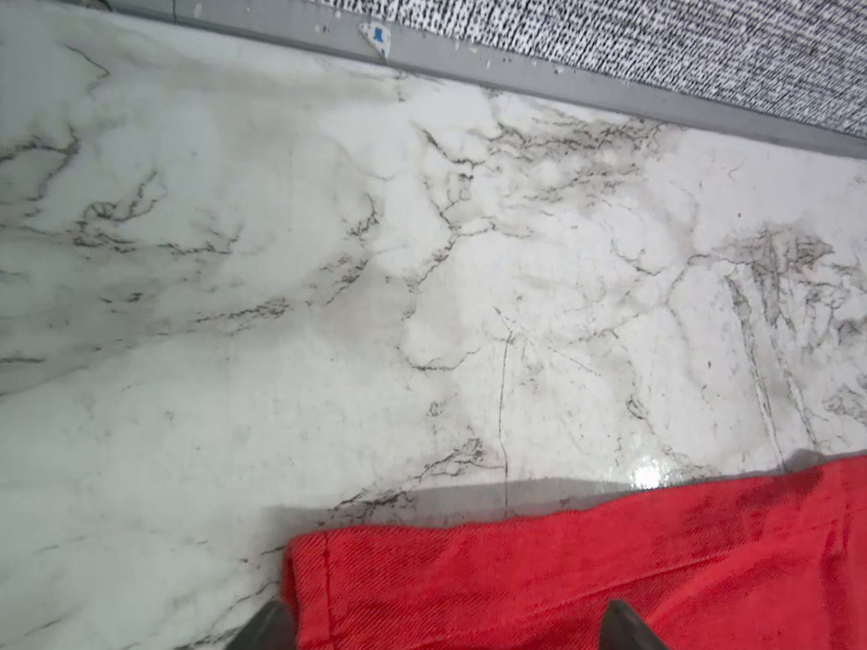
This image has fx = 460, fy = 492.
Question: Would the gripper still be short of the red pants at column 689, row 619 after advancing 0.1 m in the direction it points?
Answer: No.

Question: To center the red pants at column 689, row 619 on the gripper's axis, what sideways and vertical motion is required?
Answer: Right by 0.122 m, down by 0.117 m.

